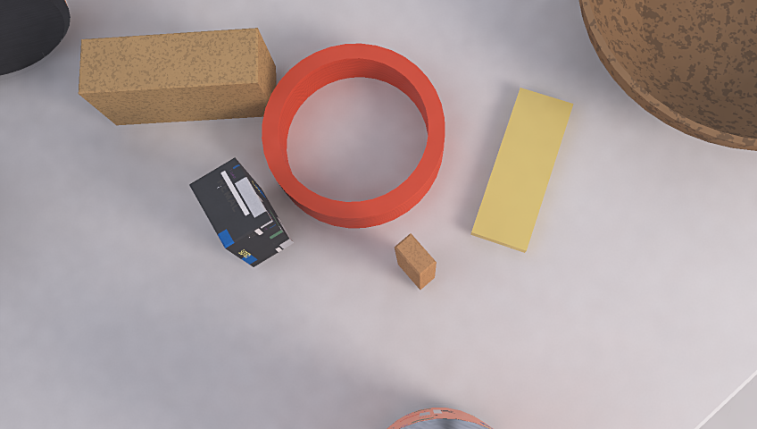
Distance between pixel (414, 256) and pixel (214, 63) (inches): 5.4
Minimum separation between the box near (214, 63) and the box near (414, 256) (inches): 4.1
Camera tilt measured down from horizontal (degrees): 77
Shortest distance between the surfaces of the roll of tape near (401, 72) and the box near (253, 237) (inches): 0.4
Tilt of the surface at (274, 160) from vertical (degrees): 90
